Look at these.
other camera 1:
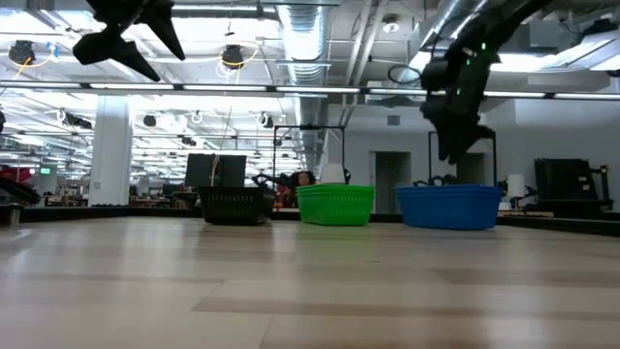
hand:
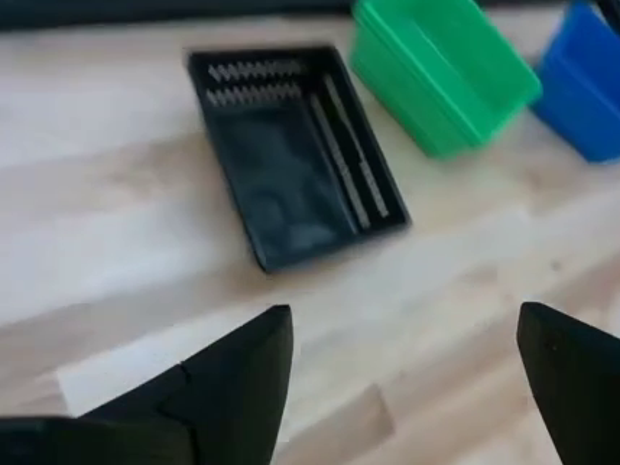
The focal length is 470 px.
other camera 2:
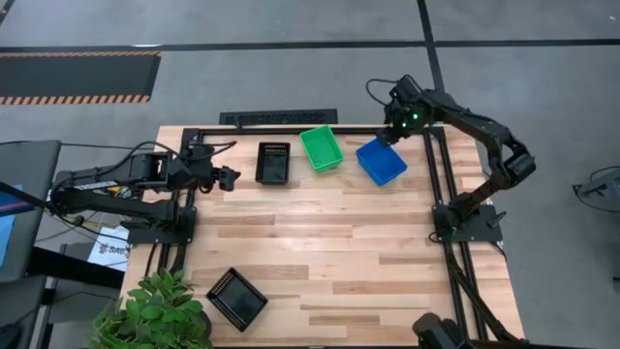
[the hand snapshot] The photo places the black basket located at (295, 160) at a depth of 15 in.
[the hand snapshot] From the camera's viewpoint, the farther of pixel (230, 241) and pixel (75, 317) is pixel (230, 241).
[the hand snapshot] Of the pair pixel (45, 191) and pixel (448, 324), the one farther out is pixel (448, 324).
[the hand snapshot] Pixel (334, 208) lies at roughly 15 in from the camera.
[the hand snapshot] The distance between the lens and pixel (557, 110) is 19 in.
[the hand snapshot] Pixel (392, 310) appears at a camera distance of 14 in.
